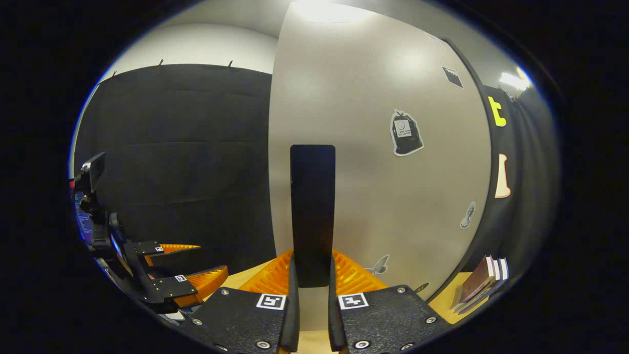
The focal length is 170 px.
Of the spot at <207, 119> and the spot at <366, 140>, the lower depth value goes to the spot at <366, 140>.
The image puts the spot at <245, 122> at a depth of 548 mm.
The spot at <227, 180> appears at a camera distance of 507 mm.
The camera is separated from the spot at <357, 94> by 153 mm.
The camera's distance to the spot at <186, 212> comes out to 383 mm.
